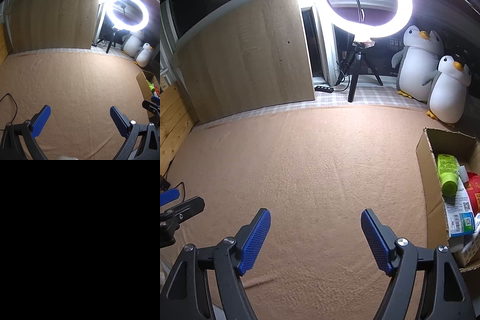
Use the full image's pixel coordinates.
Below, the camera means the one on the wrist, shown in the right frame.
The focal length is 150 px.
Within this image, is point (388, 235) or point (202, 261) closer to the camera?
point (202, 261)

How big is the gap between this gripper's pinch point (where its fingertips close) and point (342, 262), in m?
0.122

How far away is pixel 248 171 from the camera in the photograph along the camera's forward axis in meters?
0.315

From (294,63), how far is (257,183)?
14.14 inches

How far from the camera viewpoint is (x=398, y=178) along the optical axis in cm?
25.5

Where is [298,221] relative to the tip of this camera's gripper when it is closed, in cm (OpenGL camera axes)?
(-3.2, -5.5, -10.6)

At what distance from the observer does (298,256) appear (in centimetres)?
19.6

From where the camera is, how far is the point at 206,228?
0.770 feet

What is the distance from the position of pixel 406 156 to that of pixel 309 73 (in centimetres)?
35.2

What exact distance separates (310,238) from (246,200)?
5.93 inches

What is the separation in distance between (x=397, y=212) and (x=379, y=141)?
15.9cm

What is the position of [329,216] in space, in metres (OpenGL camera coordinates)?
(0.016, -0.090, -0.232)

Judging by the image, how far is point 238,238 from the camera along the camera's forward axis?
0.070 m

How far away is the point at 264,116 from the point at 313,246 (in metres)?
0.399

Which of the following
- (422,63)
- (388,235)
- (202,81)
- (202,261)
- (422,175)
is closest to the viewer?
(202,261)

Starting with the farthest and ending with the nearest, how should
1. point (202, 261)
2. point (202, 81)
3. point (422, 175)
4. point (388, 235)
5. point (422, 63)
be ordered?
point (202, 81)
point (422, 63)
point (422, 175)
point (388, 235)
point (202, 261)

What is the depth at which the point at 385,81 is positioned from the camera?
1.629 ft

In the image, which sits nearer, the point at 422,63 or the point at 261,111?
the point at 422,63

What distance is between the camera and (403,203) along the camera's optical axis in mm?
224

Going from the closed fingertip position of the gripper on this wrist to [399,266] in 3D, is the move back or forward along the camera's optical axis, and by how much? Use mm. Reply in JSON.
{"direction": "back", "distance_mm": 76}

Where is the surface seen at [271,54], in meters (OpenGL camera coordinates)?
(-0.145, 0.328, -0.368)

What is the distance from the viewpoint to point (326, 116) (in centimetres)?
39.6

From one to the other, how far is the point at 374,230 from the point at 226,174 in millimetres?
356

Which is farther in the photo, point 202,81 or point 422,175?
point 202,81

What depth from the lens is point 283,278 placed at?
6.85 inches

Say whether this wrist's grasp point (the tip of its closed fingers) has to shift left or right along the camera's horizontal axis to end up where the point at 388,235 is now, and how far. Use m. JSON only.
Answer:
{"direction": "right", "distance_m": 0.044}

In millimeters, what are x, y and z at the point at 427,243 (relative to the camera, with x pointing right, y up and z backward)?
(176, -129, -168)
